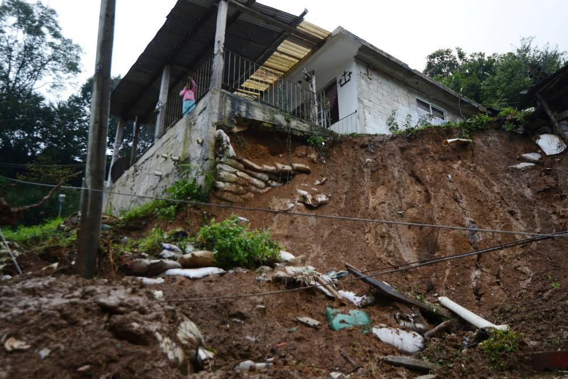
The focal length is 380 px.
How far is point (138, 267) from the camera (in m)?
4.789
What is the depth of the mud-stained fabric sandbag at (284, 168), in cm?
802.3
